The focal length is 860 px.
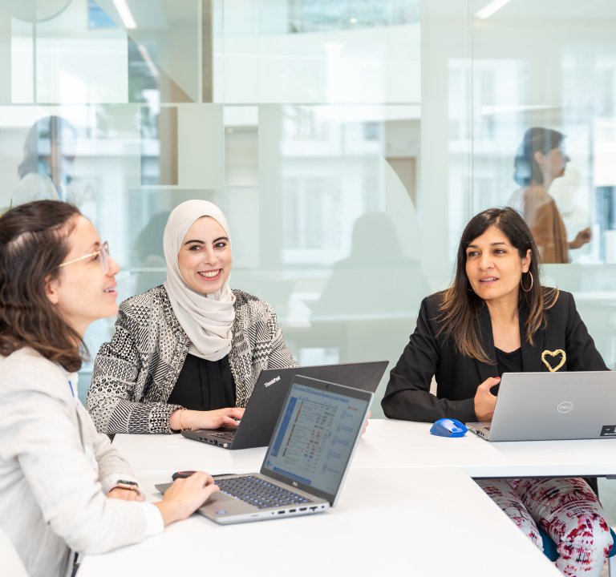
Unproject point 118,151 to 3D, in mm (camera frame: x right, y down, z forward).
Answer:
(-977, -704, 4410)

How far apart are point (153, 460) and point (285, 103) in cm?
274

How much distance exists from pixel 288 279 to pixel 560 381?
7.89 feet

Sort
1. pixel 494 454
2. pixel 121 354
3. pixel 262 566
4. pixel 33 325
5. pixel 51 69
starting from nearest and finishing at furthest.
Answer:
pixel 262 566
pixel 33 325
pixel 494 454
pixel 121 354
pixel 51 69

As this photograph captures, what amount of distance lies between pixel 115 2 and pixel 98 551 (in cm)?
356

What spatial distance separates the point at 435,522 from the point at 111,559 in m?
0.61

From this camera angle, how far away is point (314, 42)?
4484mm

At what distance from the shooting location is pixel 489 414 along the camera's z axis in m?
2.57

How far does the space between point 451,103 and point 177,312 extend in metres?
2.30

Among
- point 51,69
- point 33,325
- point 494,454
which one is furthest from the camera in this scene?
point 51,69

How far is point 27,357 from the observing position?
1617mm

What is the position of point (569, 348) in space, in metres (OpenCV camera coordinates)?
(0.89, 0.20, 2.93)

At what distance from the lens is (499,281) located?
2885 mm

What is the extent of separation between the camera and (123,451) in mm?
2258

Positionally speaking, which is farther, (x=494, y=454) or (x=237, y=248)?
(x=237, y=248)

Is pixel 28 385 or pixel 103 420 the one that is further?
pixel 103 420

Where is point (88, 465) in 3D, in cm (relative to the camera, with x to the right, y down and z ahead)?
(-39, 31, 152)

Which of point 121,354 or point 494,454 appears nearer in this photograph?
point 494,454

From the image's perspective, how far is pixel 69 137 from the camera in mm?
4375

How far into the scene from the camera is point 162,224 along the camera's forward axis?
14.5 feet

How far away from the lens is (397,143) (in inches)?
177

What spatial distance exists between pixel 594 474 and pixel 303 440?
0.80 m

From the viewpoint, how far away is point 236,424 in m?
2.46
